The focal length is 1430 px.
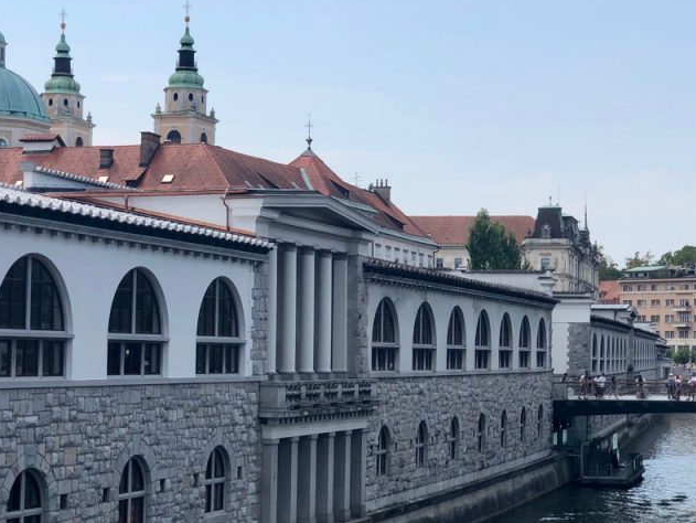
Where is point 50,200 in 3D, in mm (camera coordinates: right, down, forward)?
(-6860, -1411, 32869)

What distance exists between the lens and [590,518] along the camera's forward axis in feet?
209

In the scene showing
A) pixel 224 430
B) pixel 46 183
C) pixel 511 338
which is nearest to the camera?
pixel 224 430

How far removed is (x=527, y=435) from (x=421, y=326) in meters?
18.3

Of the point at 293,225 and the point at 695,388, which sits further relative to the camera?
the point at 695,388

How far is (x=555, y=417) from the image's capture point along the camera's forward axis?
79.8m

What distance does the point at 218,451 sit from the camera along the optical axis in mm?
39969

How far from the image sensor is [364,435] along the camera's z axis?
4981cm

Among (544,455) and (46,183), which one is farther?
(544,455)

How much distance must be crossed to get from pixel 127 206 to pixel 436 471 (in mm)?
19722

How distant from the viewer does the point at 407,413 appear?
180 ft

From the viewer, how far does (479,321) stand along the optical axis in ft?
214

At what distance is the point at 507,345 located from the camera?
7062cm

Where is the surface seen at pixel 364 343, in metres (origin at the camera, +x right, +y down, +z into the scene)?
(0.58, 2.90, 50.46)

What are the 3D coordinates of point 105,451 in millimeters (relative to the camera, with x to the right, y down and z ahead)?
(-5831, 4571, 34153)

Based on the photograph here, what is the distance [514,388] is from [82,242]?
40780 mm

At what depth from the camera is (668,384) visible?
7621cm

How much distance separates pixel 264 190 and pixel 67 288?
36.2 feet

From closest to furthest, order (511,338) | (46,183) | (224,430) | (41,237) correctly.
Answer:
(41,237), (224,430), (46,183), (511,338)

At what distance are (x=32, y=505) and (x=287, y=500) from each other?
12691mm

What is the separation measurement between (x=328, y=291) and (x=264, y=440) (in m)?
7.06

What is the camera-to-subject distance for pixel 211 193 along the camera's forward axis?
44.1 m

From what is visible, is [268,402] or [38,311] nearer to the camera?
[38,311]
